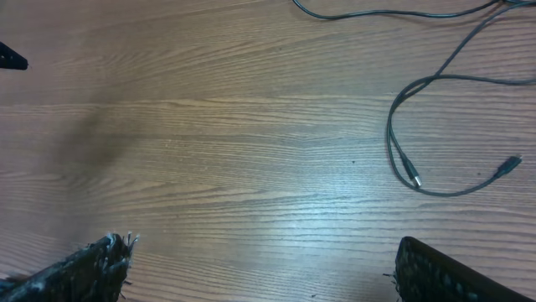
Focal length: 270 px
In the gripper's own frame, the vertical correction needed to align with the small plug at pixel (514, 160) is 8.7 cm down.
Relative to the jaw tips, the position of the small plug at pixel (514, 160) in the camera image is higher.
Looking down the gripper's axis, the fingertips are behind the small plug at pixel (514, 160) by 24.3 cm.
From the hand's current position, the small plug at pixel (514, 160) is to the right.
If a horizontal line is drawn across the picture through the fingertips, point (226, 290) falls below it.
